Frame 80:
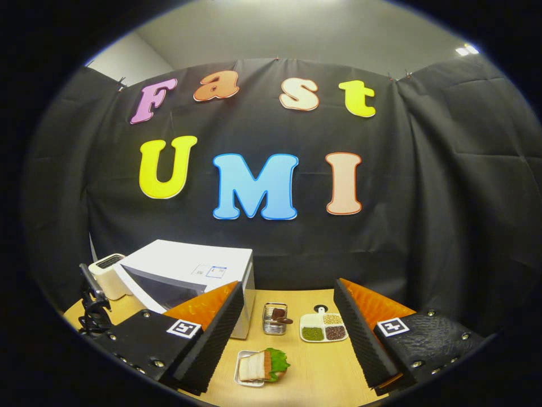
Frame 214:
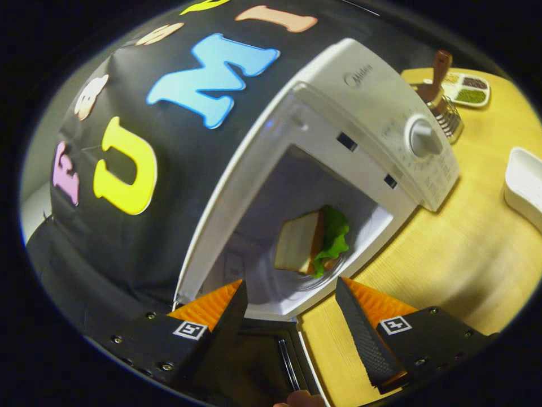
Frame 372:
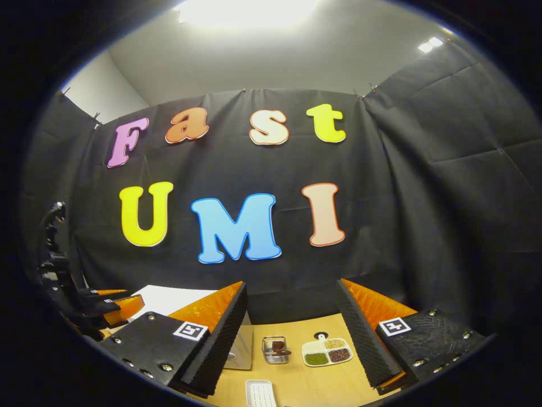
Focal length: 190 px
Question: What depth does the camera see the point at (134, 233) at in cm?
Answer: 63.5 centimetres.

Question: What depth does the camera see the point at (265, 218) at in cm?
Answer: The point at (265, 218) sits about 73.0 centimetres away.

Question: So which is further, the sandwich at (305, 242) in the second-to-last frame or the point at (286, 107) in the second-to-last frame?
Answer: Probably the sandwich at (305, 242) in the second-to-last frame.

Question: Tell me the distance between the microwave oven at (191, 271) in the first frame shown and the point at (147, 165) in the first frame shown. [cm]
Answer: Best guess: 59.3 centimetres.

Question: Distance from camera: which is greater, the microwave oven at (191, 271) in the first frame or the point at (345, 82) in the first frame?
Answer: Farther: the point at (345, 82) in the first frame

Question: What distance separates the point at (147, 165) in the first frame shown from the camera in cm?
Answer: Looks like 67.5 centimetres.

